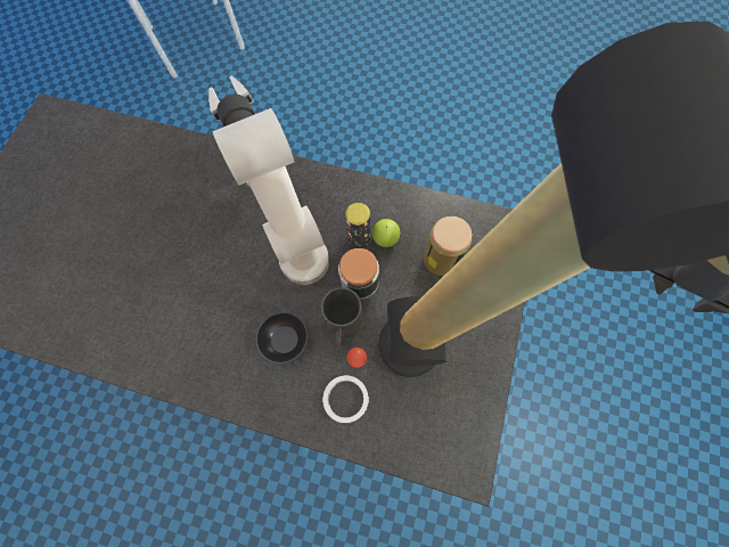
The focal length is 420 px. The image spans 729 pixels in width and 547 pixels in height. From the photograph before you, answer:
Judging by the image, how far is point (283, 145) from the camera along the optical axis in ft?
2.069

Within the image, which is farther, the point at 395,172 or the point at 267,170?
the point at 395,172

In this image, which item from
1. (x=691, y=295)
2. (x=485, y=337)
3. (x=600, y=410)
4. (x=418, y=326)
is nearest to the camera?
(x=418, y=326)

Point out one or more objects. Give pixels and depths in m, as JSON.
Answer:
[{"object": "jar", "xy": [359, 272], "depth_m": 0.869}, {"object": "mug", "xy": [342, 312], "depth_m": 0.955}, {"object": "can", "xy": [358, 225], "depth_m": 0.890}]

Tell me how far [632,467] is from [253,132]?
1707mm

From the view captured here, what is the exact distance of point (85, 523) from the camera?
58.28 inches

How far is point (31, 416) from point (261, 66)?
186.7cm

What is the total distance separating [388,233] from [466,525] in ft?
3.729

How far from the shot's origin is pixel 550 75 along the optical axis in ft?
6.875

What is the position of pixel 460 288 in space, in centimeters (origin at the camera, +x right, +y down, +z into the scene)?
(11.1, 1.8, 47.8)

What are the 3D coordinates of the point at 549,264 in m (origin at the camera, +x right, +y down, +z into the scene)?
(0.151, -0.007, 0.340)

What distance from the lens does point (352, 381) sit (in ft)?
2.905

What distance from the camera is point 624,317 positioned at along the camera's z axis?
168.7cm

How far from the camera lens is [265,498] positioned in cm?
149.6

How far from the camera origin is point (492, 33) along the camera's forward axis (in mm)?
2194

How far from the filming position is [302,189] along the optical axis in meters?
1.067

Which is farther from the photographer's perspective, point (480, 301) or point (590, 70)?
point (480, 301)

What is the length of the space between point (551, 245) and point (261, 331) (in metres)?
0.723
